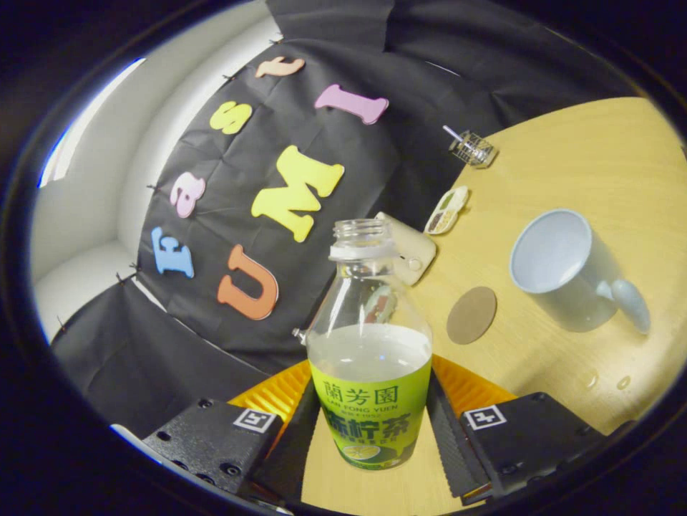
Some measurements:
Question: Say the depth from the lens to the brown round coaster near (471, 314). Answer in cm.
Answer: Roughly 31.0 cm

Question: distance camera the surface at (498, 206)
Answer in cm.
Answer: Roughly 39.4 cm

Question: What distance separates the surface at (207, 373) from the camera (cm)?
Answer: Roughly 78.1 cm

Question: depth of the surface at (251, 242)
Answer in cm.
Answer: Roughly 88.8 cm

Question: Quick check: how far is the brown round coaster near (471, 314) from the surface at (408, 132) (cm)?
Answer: Roughly 73.4 cm

